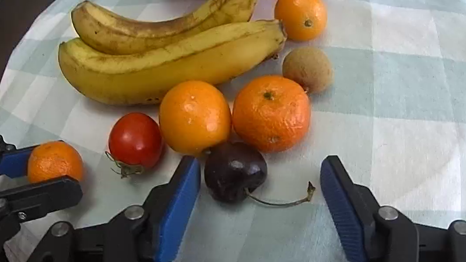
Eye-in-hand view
With image x growing to the right, if the target is the small brown fruit at (307,64) and the gripper is at the tomato at (134,137), is the error (target x minus gripper x) negative or positive?
positive
If you guide a person sharing the camera's view toward the small brown fruit at (307,64) by clock directions, with 12 straight ahead, is it closer to 9 o'clock or 3 o'clock?
3 o'clock
Suppose someone exchanges the positions of the orange at (273,107) and the tomato at (134,137); where would the tomato at (134,137) sit relative to the orange at (273,107) in the photo, left or right?
right
